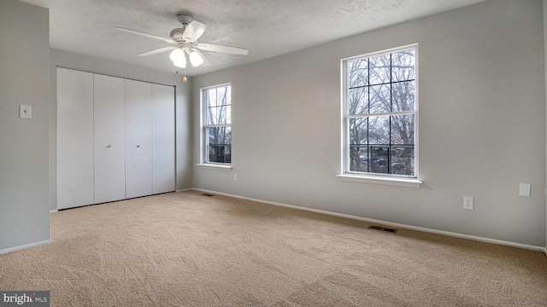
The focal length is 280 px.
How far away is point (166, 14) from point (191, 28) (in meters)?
0.54

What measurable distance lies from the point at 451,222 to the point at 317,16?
2582 mm

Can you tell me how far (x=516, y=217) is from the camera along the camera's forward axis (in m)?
2.61

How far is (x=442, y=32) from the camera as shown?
116 inches

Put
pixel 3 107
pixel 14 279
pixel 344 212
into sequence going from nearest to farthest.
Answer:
pixel 14 279 → pixel 3 107 → pixel 344 212

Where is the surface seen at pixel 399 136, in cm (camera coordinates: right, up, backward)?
(148, 21, -332)

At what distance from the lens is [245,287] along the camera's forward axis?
6.28ft

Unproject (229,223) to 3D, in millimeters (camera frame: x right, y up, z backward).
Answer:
(-531, -850, -3402)

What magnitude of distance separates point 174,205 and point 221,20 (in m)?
2.82

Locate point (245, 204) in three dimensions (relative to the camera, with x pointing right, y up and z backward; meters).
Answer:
(-0.44, -0.81, -4.47)

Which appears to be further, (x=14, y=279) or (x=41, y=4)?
(x=41, y=4)

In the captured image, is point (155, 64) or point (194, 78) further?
point (194, 78)

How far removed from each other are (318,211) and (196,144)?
3.06 m

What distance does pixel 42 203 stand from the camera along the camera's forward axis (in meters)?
2.78

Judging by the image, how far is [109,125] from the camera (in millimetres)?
4617

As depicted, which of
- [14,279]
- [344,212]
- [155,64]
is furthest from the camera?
[155,64]

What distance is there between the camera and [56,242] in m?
2.79

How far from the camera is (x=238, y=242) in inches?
109

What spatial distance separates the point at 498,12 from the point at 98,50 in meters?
4.89

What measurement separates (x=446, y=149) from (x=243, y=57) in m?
3.10

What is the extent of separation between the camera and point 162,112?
535 cm

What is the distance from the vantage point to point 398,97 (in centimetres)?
331
